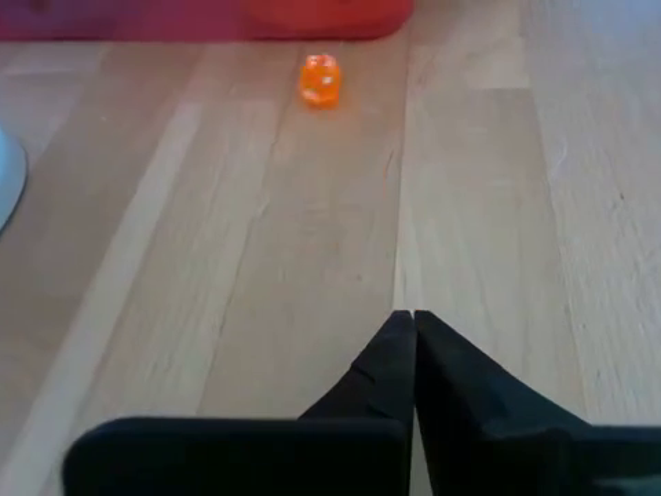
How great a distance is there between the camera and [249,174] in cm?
17.1

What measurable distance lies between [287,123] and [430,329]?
0.399 ft

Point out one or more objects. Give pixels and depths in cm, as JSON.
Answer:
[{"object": "tiny orange die", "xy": [321, 80], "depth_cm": 17.7}]

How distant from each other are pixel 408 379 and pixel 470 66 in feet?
0.532

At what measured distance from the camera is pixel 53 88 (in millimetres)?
218

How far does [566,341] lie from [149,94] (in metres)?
0.196

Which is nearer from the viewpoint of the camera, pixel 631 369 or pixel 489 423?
pixel 489 423

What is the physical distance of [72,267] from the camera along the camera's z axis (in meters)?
0.157

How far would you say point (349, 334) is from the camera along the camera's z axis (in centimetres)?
12.8

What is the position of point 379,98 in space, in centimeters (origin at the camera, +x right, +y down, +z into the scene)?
(2.1, -6.2, 18.5)

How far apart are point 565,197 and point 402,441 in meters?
0.135

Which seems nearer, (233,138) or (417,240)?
(417,240)

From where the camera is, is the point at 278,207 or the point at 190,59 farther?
the point at 190,59

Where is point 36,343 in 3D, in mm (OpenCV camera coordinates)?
(-90, 29, 143)

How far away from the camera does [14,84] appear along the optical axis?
0.224 m

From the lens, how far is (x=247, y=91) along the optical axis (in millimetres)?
199

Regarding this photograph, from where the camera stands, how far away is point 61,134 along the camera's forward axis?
0.651 feet

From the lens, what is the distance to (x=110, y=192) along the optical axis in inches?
6.89
